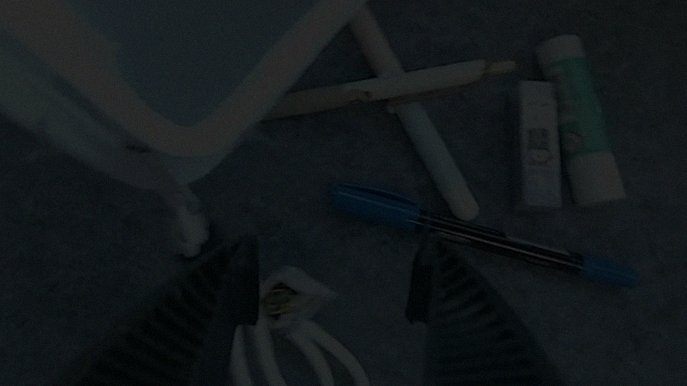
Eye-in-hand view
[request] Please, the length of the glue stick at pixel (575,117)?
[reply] roughly 82 millimetres
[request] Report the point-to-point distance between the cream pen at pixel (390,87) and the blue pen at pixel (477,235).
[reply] roughly 77 millimetres
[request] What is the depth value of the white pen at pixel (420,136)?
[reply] roughly 265 millimetres
